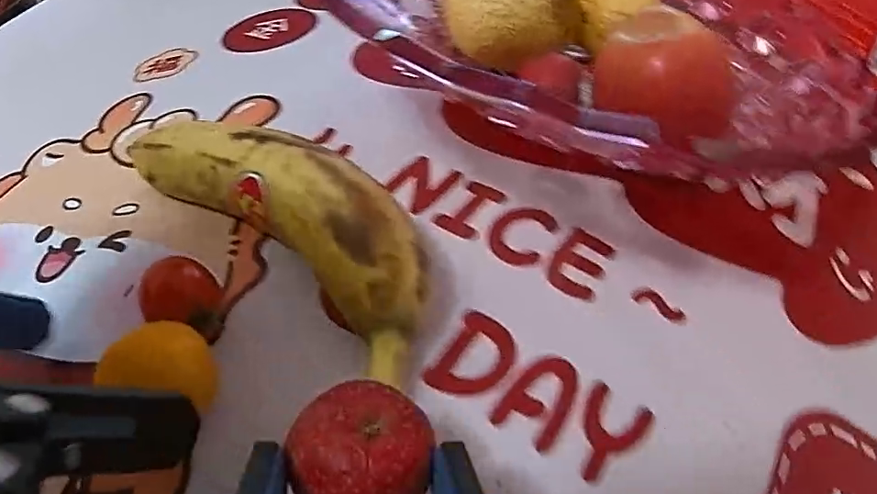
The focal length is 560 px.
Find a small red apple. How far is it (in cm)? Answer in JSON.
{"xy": [358, 448], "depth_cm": 11.1}
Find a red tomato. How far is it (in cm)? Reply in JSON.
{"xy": [664, 67], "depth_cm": 17.2}
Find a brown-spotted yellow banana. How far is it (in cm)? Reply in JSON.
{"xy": [282, 183], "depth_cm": 17.2}
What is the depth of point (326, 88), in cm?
25.9
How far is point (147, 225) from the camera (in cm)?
21.1
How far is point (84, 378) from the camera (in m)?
0.170
